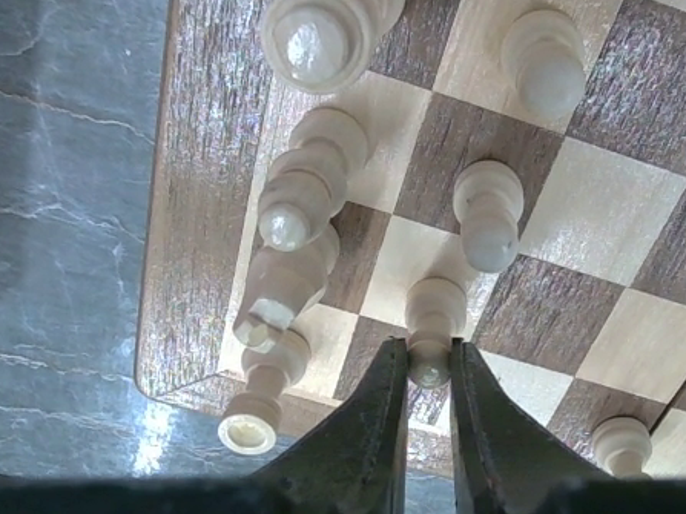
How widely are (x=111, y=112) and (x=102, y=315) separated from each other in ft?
0.226

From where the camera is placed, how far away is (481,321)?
16.6 centimetres

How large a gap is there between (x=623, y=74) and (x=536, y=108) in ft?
0.109

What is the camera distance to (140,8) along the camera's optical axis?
0.547 feet

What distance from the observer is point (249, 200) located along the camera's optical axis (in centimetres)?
16.0

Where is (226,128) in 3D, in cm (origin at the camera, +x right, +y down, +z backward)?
(-2.5, -2.8, -15.2)

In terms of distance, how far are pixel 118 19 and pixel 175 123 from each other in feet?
0.118

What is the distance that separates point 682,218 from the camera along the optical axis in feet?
0.465

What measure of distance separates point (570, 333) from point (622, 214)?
0.036 m

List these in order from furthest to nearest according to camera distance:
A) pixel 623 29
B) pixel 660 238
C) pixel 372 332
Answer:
1. pixel 372 332
2. pixel 660 238
3. pixel 623 29

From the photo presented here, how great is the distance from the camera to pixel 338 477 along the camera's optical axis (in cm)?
7.7

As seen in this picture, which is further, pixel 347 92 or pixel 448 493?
pixel 448 493

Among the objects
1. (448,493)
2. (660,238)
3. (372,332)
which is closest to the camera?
(660,238)

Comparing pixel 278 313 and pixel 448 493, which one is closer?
pixel 278 313

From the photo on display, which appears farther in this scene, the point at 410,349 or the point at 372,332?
the point at 372,332

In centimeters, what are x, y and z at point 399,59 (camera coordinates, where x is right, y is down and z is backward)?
(1.2, -4.1, -13.6)

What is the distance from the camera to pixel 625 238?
147mm

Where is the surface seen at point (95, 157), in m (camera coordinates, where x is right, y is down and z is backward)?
(-0.065, -0.027, -0.190)

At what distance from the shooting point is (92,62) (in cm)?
17.6

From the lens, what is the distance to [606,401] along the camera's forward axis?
6.78 inches

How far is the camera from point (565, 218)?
0.147 m

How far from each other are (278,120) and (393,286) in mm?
48
